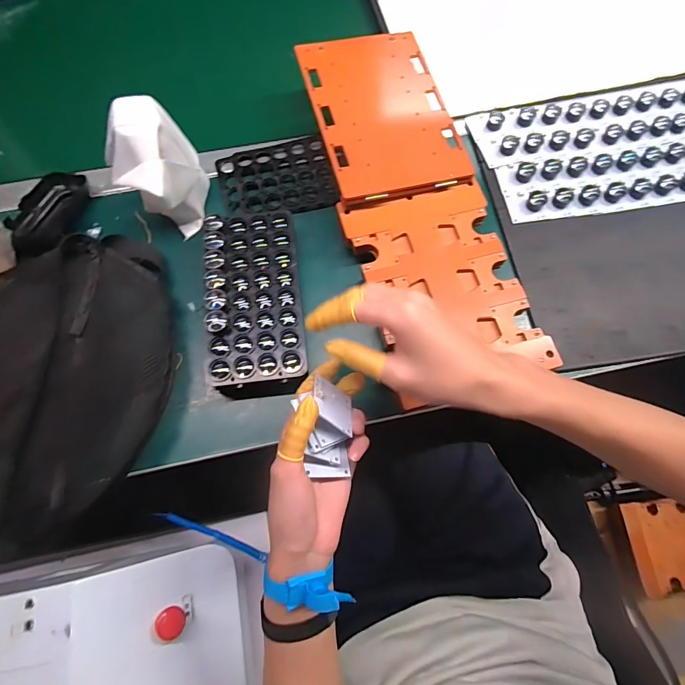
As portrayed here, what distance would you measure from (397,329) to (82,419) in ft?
1.07

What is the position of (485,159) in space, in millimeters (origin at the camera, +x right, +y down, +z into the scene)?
(185, -236, 517)

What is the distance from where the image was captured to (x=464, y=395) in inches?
11.34

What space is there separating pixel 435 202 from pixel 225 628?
542 millimetres

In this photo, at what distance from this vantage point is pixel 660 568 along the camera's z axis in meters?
0.80

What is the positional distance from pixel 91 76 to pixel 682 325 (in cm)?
103.6

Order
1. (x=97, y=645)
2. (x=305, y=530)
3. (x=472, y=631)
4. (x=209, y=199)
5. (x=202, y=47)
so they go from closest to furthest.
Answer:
(x=305, y=530), (x=97, y=645), (x=472, y=631), (x=209, y=199), (x=202, y=47)

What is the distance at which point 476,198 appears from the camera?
46.4 cm

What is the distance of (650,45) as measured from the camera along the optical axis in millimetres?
584

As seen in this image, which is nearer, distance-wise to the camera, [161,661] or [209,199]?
[161,661]

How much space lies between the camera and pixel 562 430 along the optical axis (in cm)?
30.0

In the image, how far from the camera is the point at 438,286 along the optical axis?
43.0 centimetres

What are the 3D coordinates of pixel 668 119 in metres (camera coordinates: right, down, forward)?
(0.426, -0.291, 0.522)

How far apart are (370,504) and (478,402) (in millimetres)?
307

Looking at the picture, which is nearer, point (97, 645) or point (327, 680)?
point (327, 680)

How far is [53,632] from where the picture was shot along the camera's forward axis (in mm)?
367

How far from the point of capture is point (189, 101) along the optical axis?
83.9 cm

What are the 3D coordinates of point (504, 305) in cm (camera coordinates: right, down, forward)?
(17.1, -3.9, 42.2)

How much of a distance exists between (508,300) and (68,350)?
456 mm

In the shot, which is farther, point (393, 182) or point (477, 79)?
point (477, 79)

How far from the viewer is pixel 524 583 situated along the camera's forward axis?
471mm

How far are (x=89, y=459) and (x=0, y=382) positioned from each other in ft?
0.37

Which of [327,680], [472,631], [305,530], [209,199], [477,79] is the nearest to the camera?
[305,530]
